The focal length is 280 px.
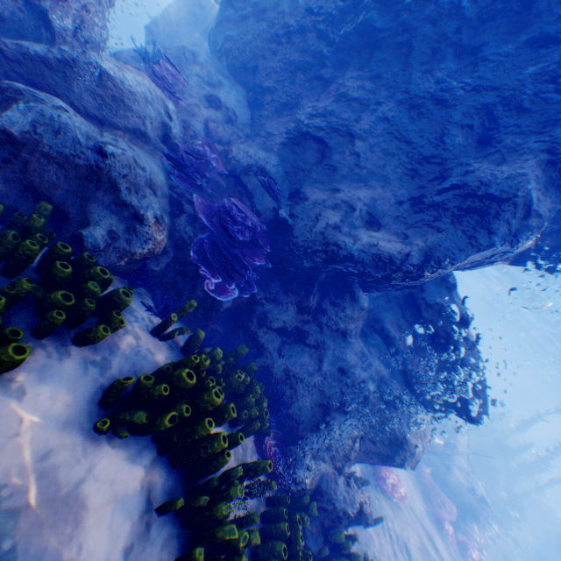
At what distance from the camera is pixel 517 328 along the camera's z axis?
37.2m

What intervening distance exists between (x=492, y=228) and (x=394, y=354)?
12.0 ft

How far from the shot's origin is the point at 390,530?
806 cm

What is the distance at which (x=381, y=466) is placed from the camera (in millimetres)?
9359

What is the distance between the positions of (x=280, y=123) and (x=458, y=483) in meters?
19.5

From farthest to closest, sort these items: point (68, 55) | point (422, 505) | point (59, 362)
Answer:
point (422, 505) → point (68, 55) → point (59, 362)

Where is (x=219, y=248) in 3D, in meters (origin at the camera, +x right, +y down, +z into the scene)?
(-1.16, -0.61, 5.35)

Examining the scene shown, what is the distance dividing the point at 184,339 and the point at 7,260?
8.14 ft

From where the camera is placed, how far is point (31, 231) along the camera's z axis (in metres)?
2.91

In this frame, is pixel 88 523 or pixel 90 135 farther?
pixel 90 135

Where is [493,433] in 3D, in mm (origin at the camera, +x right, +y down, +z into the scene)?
(17868, 12857, 23578)

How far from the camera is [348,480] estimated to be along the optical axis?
17.5 feet

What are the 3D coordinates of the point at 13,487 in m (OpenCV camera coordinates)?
(-1.89, 1.47, 1.99)

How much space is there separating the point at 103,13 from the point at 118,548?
948cm

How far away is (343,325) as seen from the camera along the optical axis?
6.62 metres

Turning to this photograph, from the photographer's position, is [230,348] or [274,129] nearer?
[230,348]

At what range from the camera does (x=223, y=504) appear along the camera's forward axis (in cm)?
274

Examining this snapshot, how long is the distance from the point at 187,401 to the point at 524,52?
8.60 metres

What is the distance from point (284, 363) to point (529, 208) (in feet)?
18.3

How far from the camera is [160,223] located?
447 cm

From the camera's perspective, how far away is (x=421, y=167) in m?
6.29

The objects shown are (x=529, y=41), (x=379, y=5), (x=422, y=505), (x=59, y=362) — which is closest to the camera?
(x=59, y=362)
